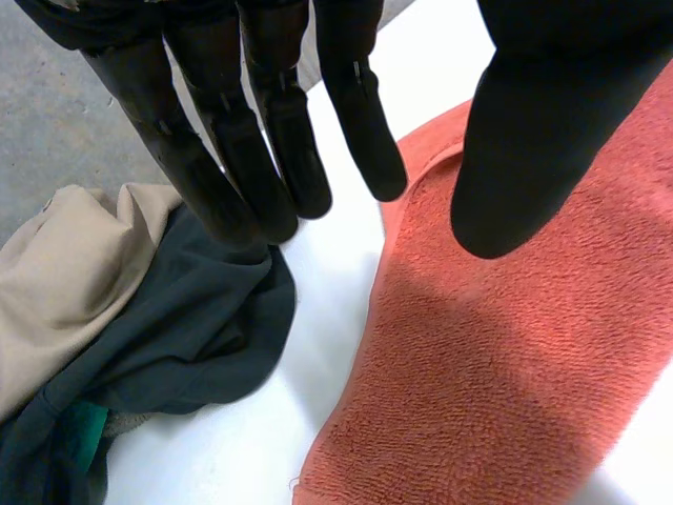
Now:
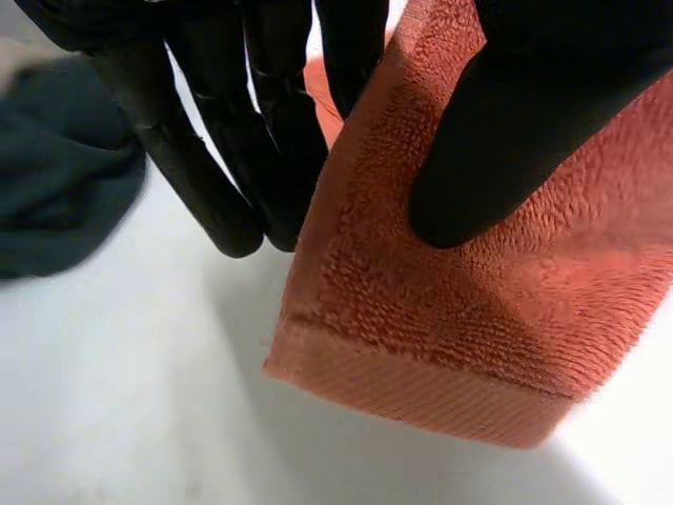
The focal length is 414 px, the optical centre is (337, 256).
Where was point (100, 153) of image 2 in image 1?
[255, 269]
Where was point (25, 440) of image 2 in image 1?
out of view
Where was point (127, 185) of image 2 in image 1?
[281, 294]
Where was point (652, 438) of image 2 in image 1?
out of view
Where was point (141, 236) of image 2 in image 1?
[316, 343]
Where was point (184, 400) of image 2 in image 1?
out of view
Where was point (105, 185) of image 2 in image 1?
[263, 298]
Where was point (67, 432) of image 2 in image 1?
out of view
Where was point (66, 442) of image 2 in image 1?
out of view
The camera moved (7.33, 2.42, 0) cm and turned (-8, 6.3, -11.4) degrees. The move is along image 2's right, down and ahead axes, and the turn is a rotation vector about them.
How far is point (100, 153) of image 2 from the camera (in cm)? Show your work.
In image 1: (255, 269)
Lens distortion: small
Without the rotation = (255, 269) rotated by (8, -6.3, 11.4) degrees = (211, 189)
Shift in x = 211 - 100 = 111 px
Pixels from centre = 211 - 337 = -126 px
Depth = (focal length · move right - pixels from centre · move ahead) / shift = (414 · 7.33 - (-126) · 0) / 111 = (3034.62 - 0) / 111 = 3034.62 / 111 = 27.3 cm
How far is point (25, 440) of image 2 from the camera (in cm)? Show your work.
In image 1: out of view, so can't triangulate
Estimated depth ≈ 18.0 cm
